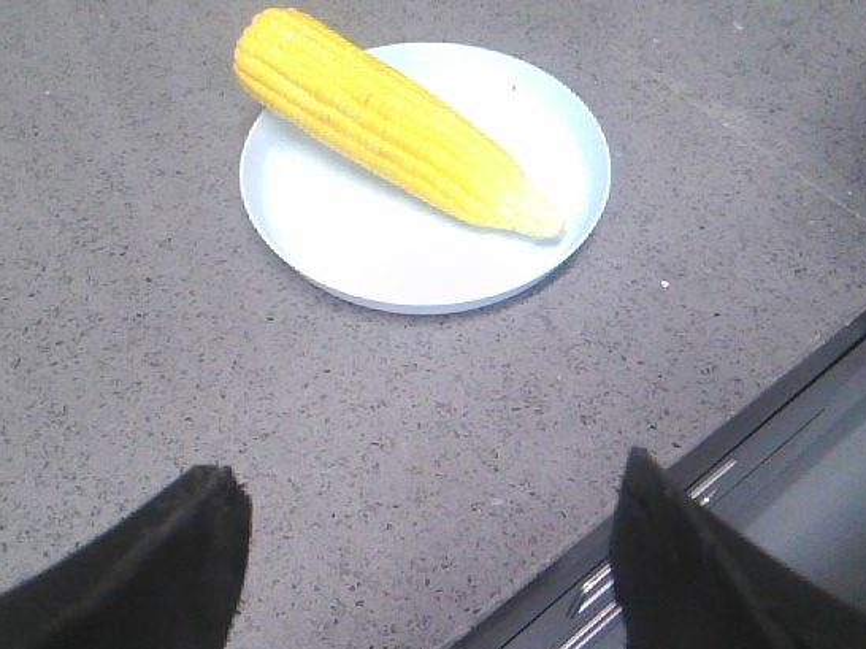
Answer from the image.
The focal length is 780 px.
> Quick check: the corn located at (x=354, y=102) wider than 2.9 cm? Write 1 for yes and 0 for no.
1
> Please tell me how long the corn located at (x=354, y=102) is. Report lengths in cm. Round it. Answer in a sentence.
My estimate is 18 cm.
